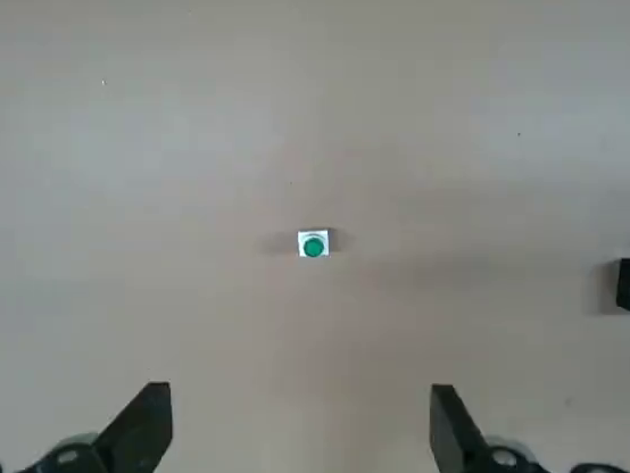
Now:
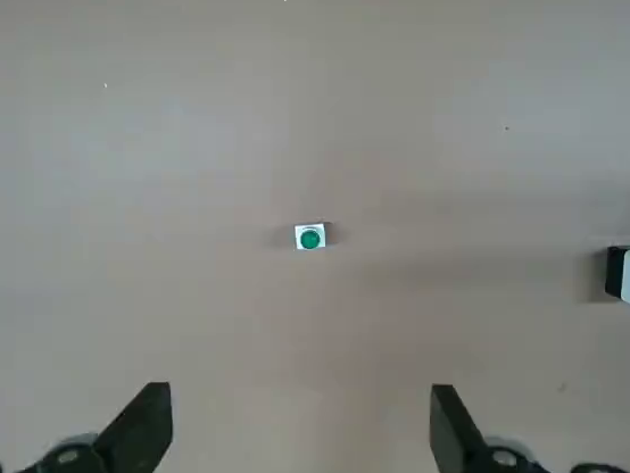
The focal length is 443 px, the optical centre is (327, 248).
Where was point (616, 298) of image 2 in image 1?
[628, 312]
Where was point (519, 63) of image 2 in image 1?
[533, 67]
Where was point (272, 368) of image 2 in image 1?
[271, 379]
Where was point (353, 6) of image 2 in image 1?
[362, 4]
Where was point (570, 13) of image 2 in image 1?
[588, 15]
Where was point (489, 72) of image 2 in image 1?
[502, 76]
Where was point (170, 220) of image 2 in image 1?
[167, 224]
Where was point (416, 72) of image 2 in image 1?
[427, 74]
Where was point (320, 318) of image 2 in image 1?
[322, 328]
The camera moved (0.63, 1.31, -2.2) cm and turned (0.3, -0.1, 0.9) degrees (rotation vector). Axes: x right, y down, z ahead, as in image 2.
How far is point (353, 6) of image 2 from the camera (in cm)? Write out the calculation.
In image 1: (362, 4)
Lens distortion: small
Without the rotation = (362, 4) rotated by (-0.3, 0.1, -0.9) degrees = (359, 6)
Disparity in x = 359 - 353 = 6 px, too small to triangulate
Estimated depth: about 56.2 cm
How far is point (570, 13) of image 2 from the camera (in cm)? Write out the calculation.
In image 1: (588, 15)
Lens distortion: small
Without the rotation = (588, 15) rotated by (-0.3, 0.1, -0.9) degrees = (585, 14)
Disparity in x = 585 - 570 = 15 px
Pixels from centre = 585 - 327 = 258 px
Depth = (focal length * move right - pixels from centre * move ahead) / disparity = (443 * 0.63 - 258 * (-2.2)) / 15 = (279.09 - (-567.6)) / 15 = 846.69 / 15 = 56.4 cm
